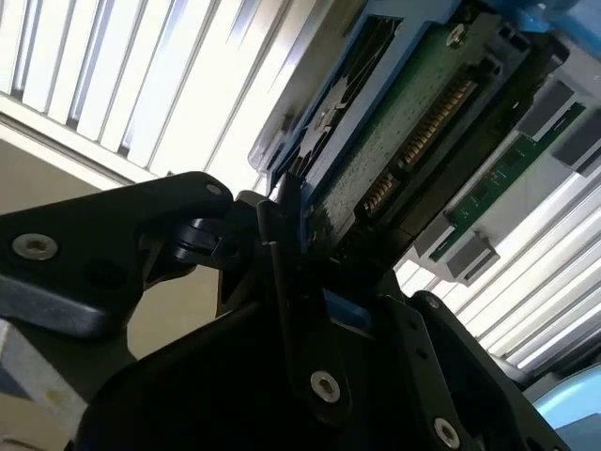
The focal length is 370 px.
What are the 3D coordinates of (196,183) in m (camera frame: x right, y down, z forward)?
(-0.030, -0.012, 0.110)

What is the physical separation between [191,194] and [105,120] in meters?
0.226

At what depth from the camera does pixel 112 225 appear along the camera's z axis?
0.082 m

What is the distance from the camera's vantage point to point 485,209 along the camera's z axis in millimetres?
261

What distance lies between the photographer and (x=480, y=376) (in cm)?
9.3

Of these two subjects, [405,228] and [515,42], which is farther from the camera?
[405,228]

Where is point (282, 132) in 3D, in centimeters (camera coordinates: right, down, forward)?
(-1.2, -6.4, 26.1)

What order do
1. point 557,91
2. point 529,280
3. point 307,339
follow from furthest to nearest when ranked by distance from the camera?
point 529,280 > point 557,91 > point 307,339

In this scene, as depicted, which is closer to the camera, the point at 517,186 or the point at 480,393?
the point at 480,393

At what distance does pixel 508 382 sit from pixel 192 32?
260mm

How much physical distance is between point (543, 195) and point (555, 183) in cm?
1.2

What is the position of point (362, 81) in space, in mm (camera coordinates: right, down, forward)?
(23, -53, 137)

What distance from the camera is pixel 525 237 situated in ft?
0.980

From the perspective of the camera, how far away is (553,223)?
290 mm

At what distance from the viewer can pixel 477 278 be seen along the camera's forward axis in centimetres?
29.2

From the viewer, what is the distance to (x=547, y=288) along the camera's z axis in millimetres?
322

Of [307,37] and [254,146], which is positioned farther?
[254,146]

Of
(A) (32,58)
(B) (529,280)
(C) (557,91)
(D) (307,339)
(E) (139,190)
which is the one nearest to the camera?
(D) (307,339)

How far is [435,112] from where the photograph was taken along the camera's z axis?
0.091 m

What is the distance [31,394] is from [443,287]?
1.053 ft

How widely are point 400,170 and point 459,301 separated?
28.0 cm

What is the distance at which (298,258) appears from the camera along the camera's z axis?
99 millimetres

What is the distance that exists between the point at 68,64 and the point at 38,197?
12.7cm
